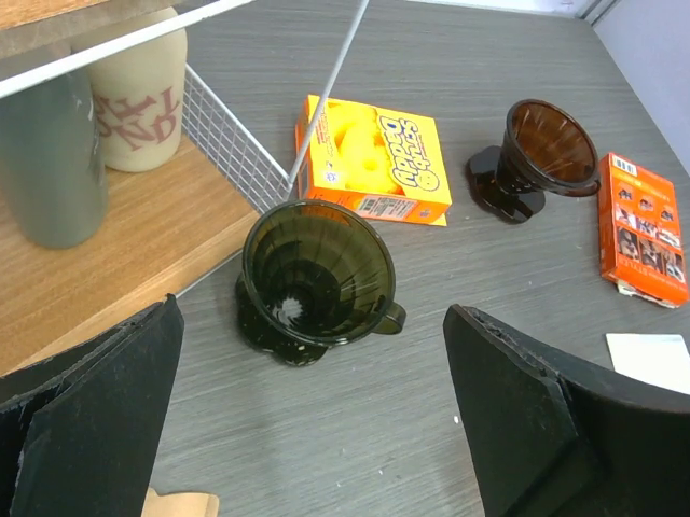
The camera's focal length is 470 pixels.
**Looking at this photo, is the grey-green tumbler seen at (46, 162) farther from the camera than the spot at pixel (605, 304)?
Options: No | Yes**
No

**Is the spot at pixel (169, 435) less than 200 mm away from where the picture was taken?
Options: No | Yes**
No

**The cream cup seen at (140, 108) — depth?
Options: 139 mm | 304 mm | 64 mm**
304 mm

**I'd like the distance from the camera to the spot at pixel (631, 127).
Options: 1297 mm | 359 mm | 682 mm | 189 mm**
682 mm

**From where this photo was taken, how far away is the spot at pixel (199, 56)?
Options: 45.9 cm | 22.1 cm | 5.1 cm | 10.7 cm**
45.9 cm

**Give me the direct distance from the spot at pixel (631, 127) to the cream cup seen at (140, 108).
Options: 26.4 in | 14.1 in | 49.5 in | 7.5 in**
26.4 in

